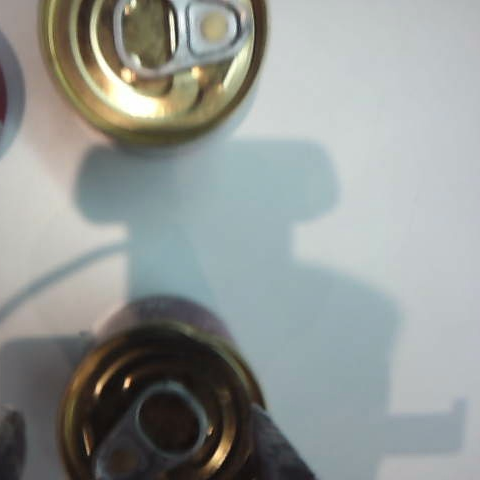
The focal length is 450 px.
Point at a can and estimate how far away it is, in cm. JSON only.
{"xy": [155, 72], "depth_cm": 10.8}
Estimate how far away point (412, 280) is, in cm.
15.5
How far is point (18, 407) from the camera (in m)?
0.155
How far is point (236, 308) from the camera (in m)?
0.154
